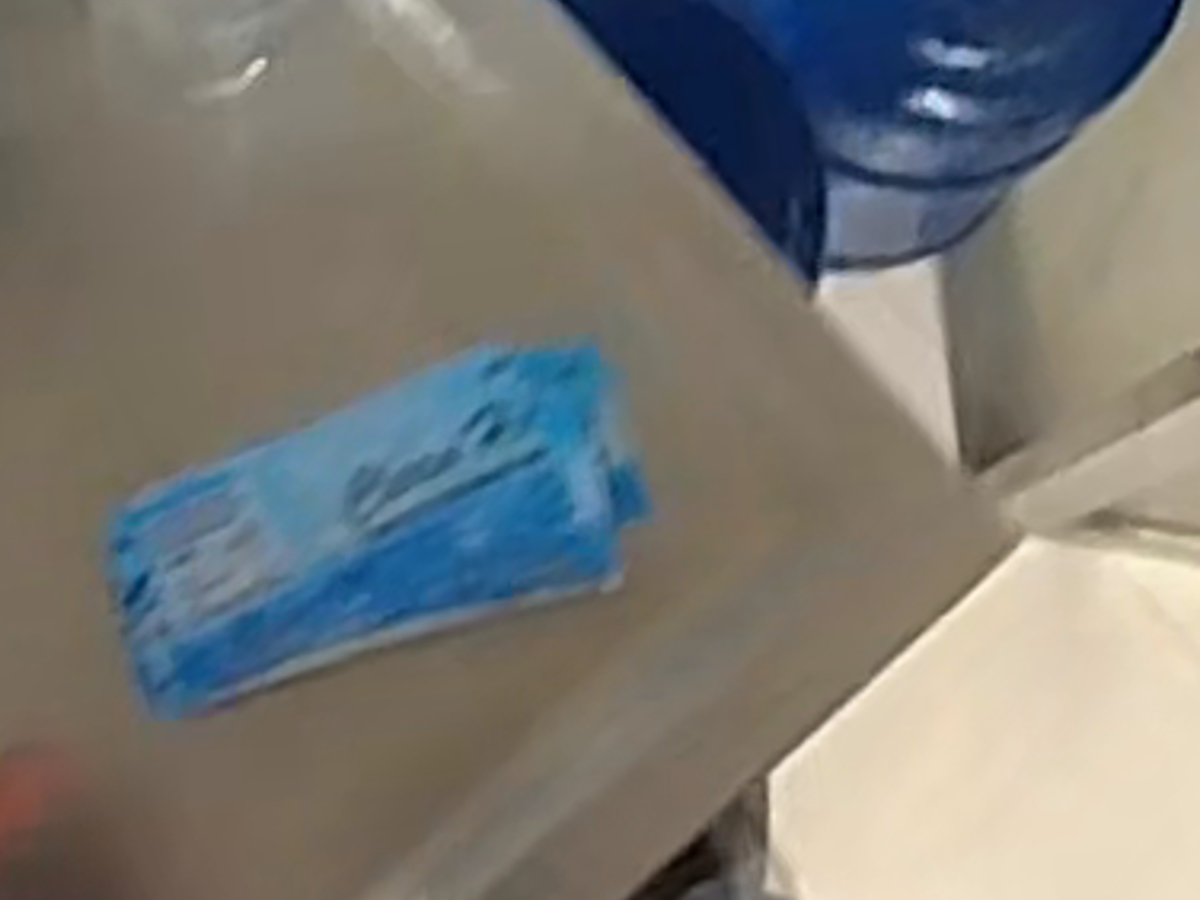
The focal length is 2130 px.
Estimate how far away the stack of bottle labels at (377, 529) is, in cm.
51.5
